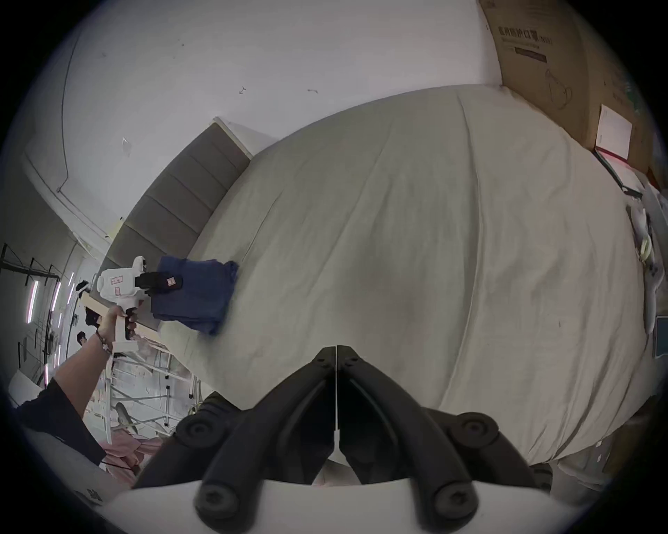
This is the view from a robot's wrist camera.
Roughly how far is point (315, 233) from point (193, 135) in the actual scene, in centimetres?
about 141.7 cm
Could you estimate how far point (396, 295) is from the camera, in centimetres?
about 24.3 cm
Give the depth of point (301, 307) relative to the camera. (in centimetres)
about 30.5 cm
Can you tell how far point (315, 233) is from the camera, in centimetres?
about 37.4 cm
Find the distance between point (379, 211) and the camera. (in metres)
about 0.328 m
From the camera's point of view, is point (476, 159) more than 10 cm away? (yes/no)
yes
